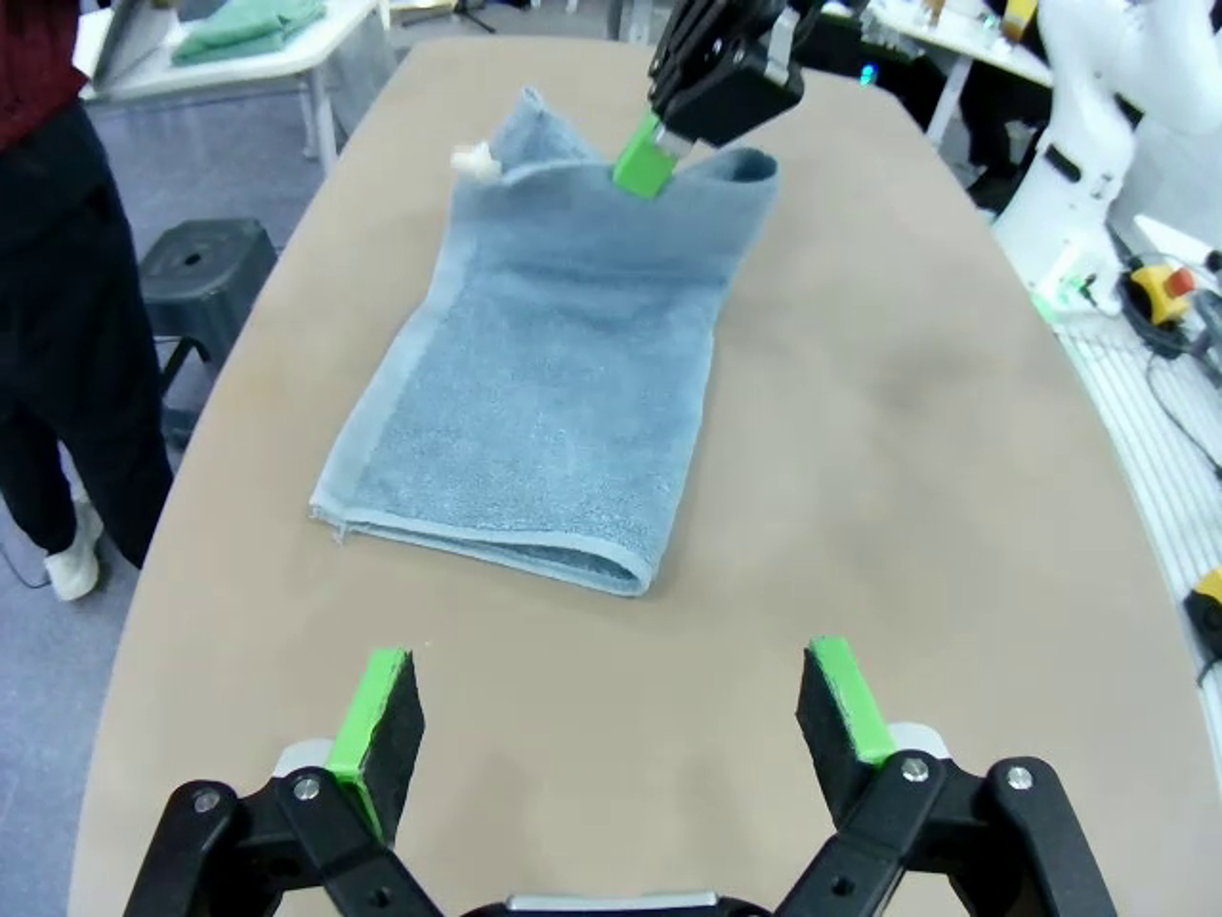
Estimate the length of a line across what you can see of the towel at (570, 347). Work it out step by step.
Physical size ≈ 18.1 cm
Endpoints: (424, 302), (705, 389)
Size in the image = √((705 − 424)² + (389 − 302)²) = 294 px
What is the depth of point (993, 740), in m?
0.280
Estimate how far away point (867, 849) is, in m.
0.076
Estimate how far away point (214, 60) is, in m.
0.678
